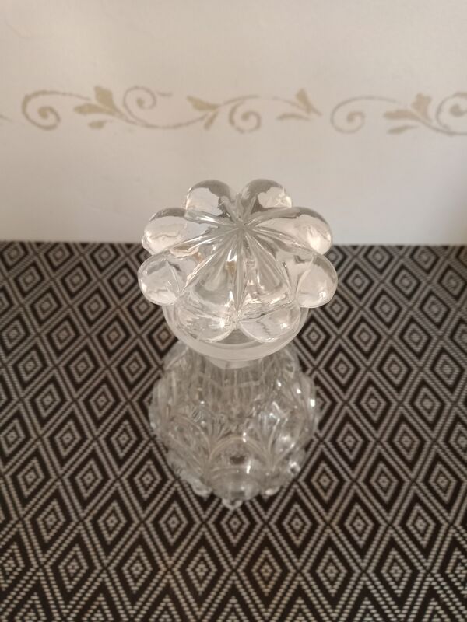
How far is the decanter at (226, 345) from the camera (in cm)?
26.2
